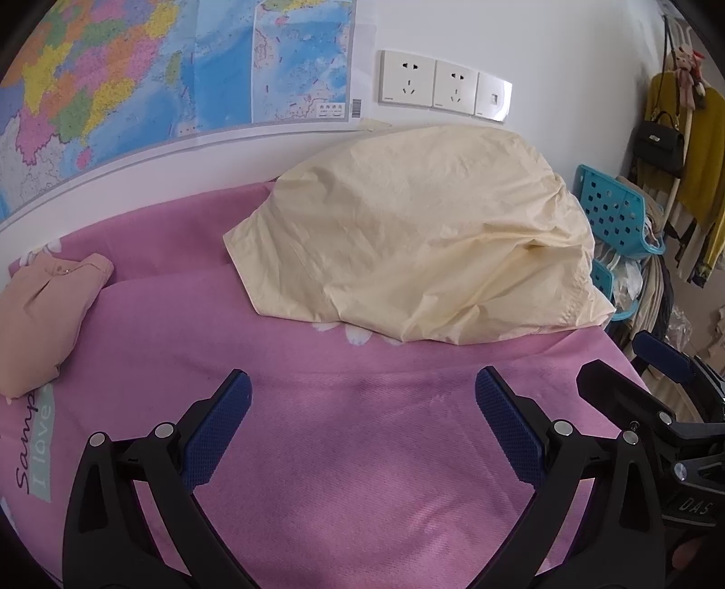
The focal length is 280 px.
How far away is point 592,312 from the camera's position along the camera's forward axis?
231 mm

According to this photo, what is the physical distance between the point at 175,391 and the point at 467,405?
0.762 feet

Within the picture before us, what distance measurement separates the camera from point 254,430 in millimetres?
167

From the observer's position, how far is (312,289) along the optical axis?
246 mm

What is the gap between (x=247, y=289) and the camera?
251mm

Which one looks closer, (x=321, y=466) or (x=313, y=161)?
(x=321, y=466)

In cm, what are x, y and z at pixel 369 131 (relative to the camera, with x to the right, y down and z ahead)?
(0.9, -22.6, 34.4)

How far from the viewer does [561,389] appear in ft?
0.64

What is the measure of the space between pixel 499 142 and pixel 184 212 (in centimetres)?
45.7

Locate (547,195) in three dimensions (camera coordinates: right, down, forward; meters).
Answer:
(0.248, -0.131, 0.300)

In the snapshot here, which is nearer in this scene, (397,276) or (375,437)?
(375,437)

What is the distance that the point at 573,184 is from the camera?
0.52 meters

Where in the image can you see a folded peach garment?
[41,317]

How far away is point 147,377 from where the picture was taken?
0.18m

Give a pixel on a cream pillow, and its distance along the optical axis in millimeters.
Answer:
(417, 236), 243 millimeters

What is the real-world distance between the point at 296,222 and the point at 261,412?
6.95 inches

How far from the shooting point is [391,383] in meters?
0.20

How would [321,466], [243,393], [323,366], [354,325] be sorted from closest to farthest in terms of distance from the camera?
[243,393]
[321,466]
[323,366]
[354,325]

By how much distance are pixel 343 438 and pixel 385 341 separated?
9.4 cm

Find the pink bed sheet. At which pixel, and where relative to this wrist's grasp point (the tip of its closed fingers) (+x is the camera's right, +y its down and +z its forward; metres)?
(354,476), offset (-0.006, 0.081, 0.018)
